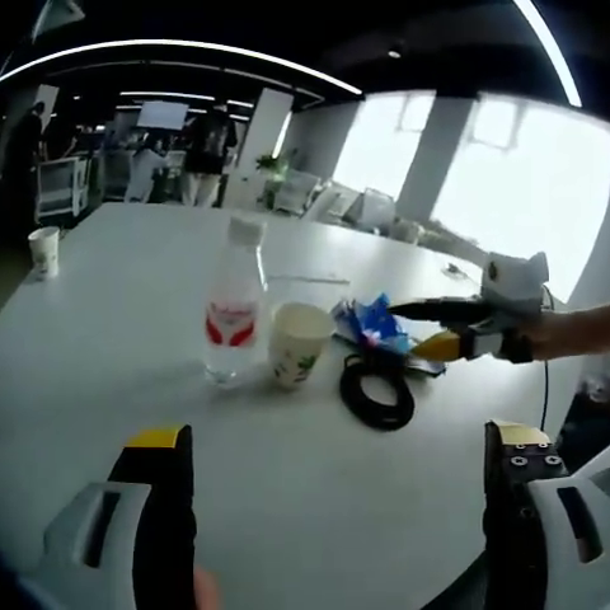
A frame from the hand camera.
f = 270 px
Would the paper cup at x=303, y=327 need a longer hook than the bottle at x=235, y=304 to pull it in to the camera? yes
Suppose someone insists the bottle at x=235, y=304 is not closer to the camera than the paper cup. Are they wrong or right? wrong
